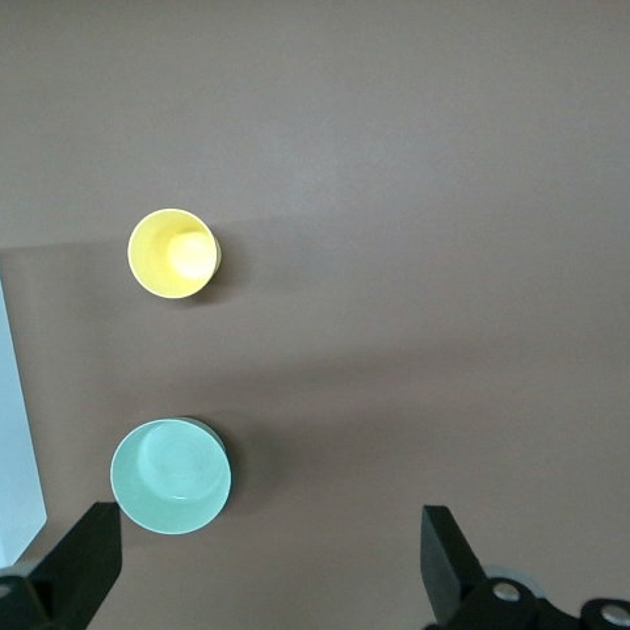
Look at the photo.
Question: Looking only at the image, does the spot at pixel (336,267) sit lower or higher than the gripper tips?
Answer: higher

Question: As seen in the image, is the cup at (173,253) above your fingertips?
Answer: yes

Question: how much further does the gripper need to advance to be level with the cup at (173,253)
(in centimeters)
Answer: about 35.6 cm

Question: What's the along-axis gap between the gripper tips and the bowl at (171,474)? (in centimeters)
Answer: about 36.9 cm

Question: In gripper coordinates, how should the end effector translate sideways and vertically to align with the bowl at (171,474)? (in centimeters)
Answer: left: 13.5 cm / down: 13.6 cm

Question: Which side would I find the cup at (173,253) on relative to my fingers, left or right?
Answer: left

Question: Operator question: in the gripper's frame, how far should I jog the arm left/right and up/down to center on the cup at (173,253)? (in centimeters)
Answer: left: 12.3 cm / up: 9.8 cm

